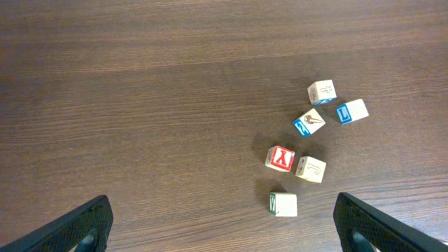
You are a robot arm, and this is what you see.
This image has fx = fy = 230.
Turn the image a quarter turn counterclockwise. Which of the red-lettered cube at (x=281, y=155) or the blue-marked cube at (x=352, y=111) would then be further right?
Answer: The red-lettered cube.
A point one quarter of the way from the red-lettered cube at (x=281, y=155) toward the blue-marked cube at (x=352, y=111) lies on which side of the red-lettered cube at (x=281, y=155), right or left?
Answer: Right.
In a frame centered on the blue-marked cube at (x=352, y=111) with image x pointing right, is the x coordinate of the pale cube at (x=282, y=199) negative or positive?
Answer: Negative.
